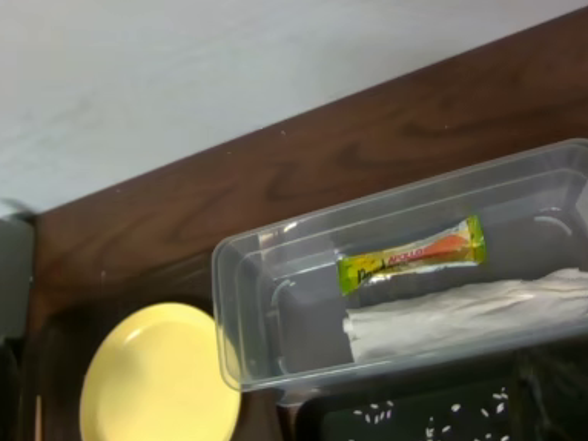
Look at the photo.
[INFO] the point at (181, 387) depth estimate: 51 centimeters
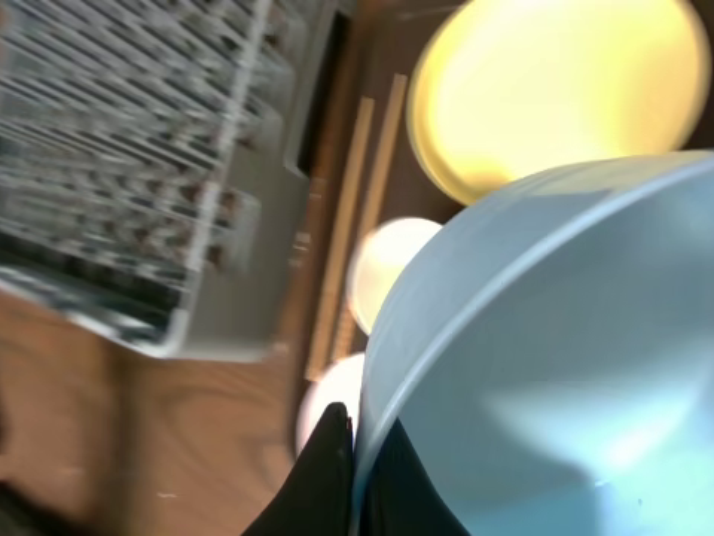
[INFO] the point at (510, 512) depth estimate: 14 centimeters
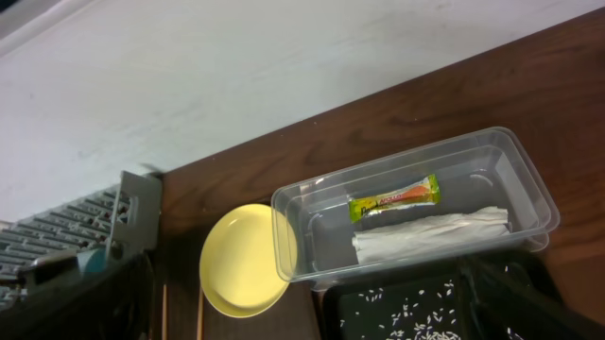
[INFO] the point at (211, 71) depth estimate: 49 centimeters
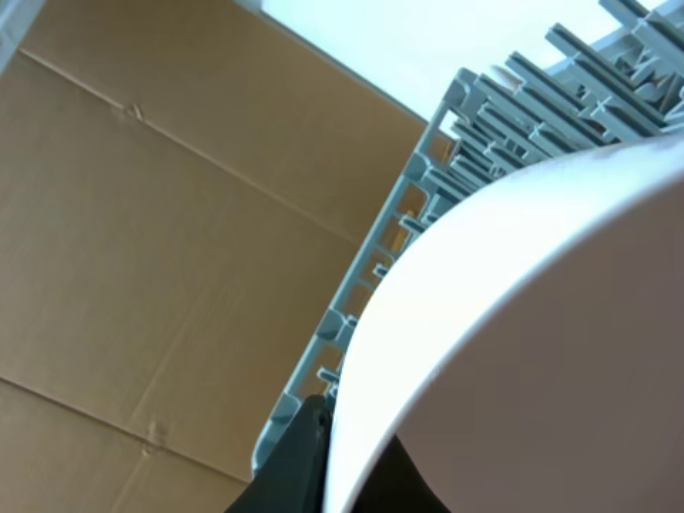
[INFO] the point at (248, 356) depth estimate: 65 centimeters
